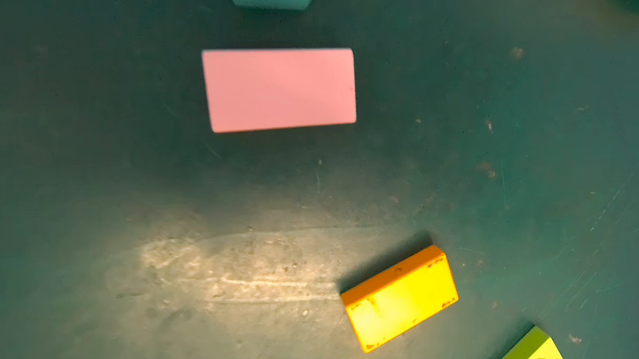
Seen from the camera, is the motion right or left when the hand shifts sideways from where the pink brick at (279, 89) is to where the orange brick at (399, 297) is?
Answer: right
Suppose the picture is reflected across a vertical line. Would the orange brick at (399, 297) then sit to the right or left of the pink brick at (279, 89)?
Answer: left
